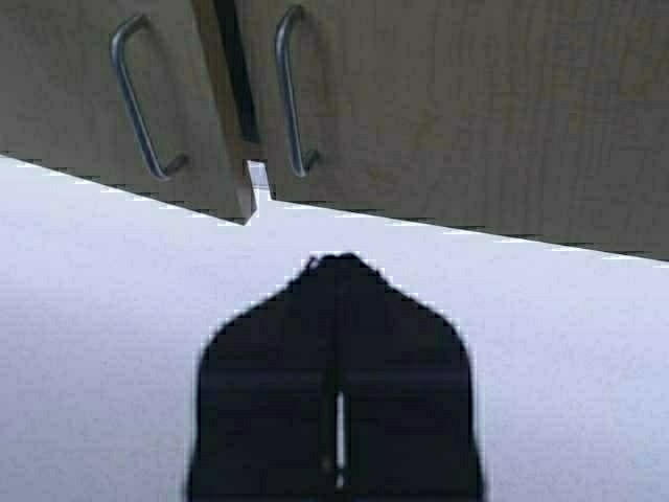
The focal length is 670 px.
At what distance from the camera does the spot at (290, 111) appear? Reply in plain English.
The spot at (290, 111) is at a depth of 15.5 in.
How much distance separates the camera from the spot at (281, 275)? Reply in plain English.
In camera coordinates, the spot at (281, 275) has a depth of 31.6 in.
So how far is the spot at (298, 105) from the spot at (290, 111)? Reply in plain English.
Straight-line distance, the spot at (298, 105) to the spot at (290, 111): 0.5 in.
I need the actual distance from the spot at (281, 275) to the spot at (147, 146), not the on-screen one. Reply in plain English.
Straight-line distance, the spot at (281, 275) to the spot at (147, 146): 14.9 in.
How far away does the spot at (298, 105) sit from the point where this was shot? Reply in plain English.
The image puts the spot at (298, 105) at a depth of 15.9 in.
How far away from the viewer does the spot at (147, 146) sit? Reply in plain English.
The depth of the spot at (147, 146) is 17.4 in.
